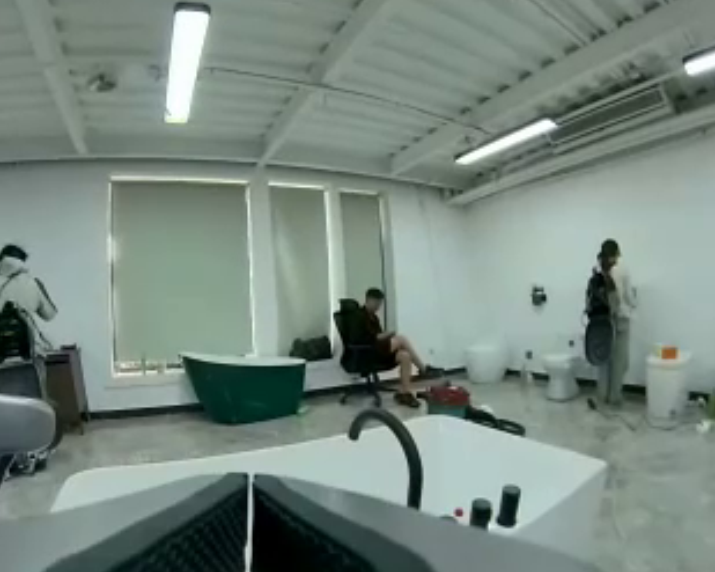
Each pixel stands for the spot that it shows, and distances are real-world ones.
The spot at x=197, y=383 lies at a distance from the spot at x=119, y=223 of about 1.92 m.
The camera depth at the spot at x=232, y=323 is 3.73 m.
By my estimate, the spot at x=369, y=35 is 2.07 m from the camera.
